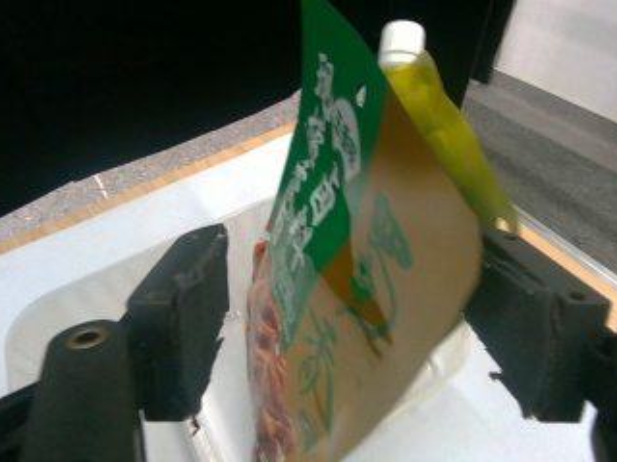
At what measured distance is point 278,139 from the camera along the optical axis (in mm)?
483

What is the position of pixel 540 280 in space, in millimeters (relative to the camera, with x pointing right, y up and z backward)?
(40, -8, -72)

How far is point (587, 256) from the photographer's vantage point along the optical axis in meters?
1.149

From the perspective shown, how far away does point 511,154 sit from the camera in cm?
145.7

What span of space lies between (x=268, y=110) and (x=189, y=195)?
120.4 centimetres

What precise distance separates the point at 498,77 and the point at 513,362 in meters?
1.919

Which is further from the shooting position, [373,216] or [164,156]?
[164,156]

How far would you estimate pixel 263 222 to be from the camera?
284 millimetres

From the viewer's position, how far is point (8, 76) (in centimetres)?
95.4

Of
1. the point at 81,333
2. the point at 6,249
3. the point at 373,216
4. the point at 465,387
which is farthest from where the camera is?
the point at 6,249

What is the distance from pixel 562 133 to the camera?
152.0 cm

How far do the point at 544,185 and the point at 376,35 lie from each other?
0.736 metres

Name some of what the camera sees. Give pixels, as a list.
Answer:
- pouch (355, 280)

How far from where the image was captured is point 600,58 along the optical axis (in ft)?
4.494

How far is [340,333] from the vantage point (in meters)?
0.136

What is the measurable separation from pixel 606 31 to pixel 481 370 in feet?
4.957

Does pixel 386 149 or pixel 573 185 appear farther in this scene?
pixel 573 185

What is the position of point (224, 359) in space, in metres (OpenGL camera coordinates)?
(-0.060, -0.093, -0.303)
